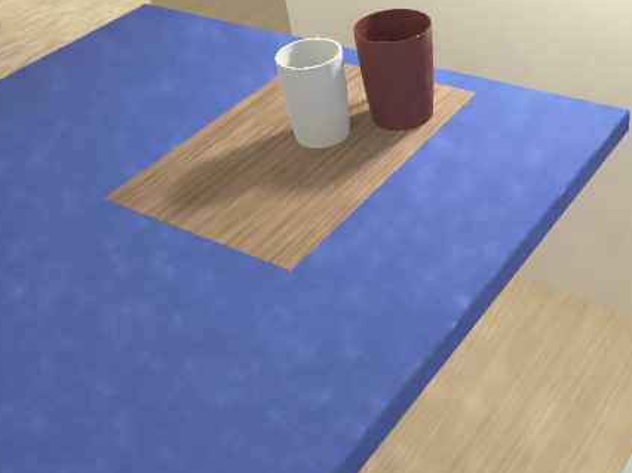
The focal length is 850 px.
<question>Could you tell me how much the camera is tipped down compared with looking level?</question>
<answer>38 degrees</answer>
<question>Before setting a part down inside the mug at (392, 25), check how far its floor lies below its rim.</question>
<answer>11.0 cm</answer>
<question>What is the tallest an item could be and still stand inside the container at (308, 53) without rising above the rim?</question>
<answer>9.9 cm</answer>
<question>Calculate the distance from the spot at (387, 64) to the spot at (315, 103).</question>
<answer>8.7 cm</answer>
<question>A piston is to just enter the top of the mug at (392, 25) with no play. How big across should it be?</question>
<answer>8.3 cm</answer>
